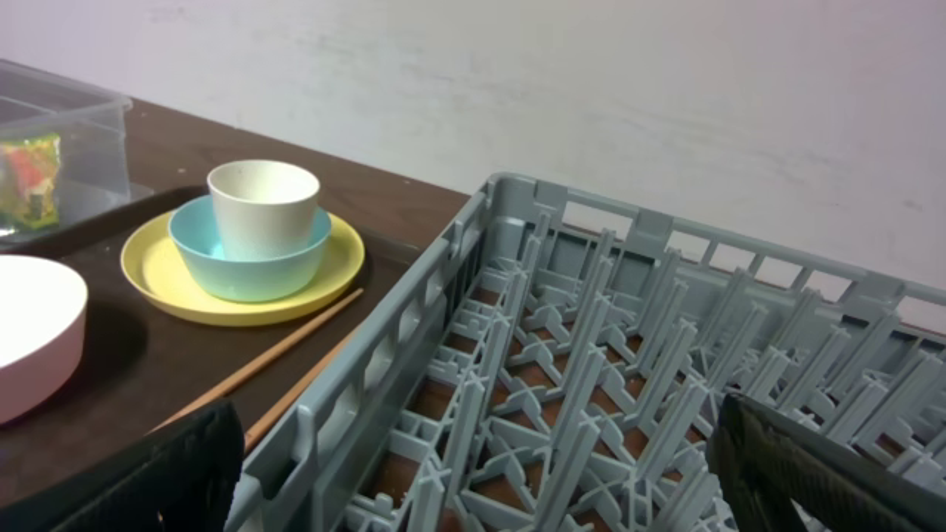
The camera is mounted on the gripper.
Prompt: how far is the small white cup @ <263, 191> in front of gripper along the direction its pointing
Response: 290 millimeters

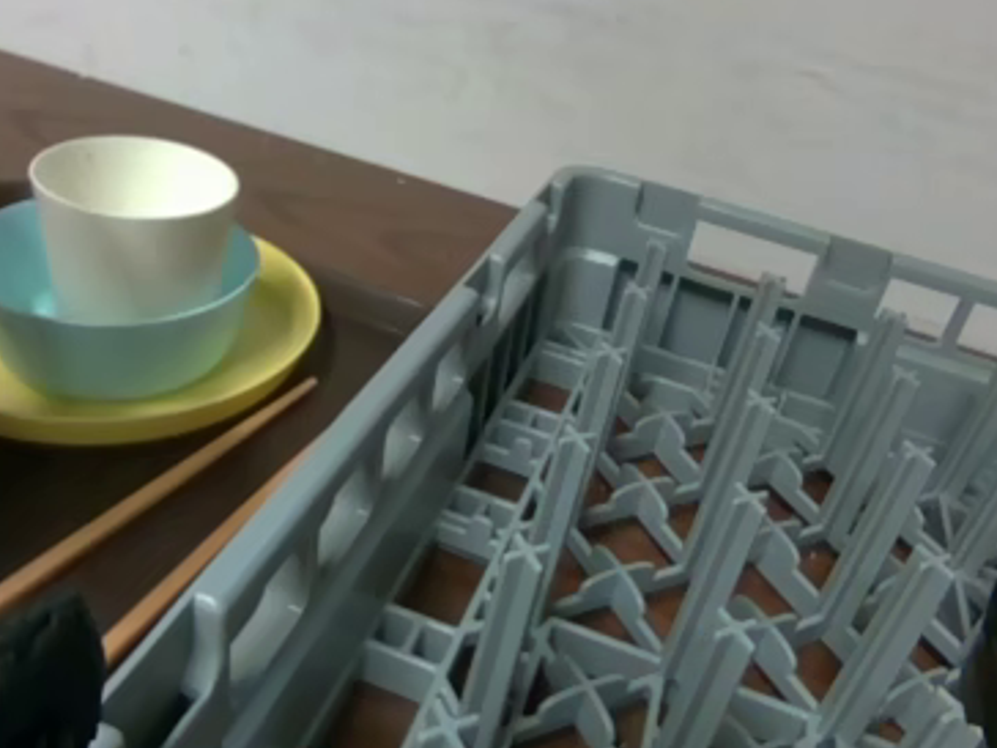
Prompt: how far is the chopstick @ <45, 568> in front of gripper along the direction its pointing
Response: 157 millimeters

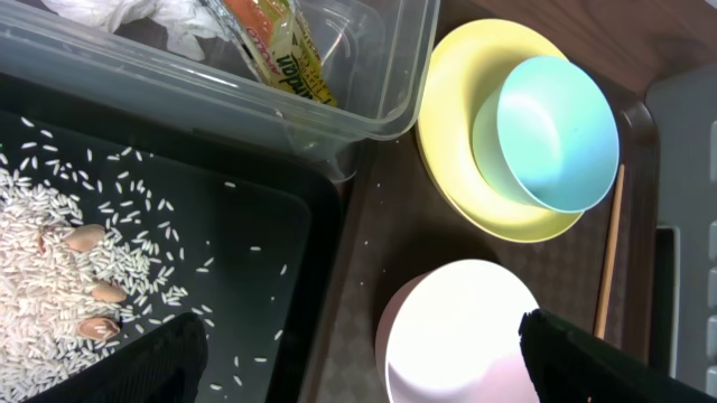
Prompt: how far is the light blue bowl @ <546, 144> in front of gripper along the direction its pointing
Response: 238 millimeters

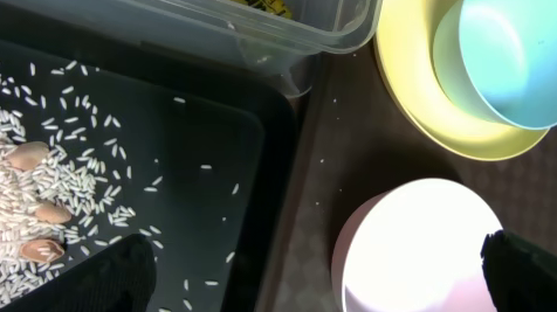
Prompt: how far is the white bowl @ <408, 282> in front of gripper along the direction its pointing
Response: 116 millimeters

